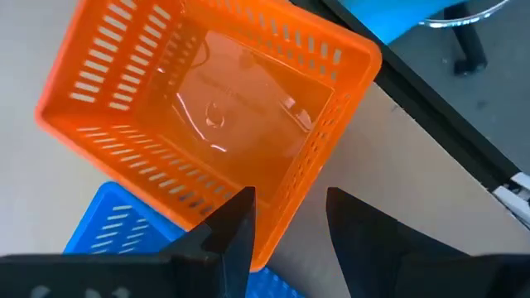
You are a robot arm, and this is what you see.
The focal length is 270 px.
Tell the distance of the fingers tips to the orange basket located at <207, 124>. 0.112 m
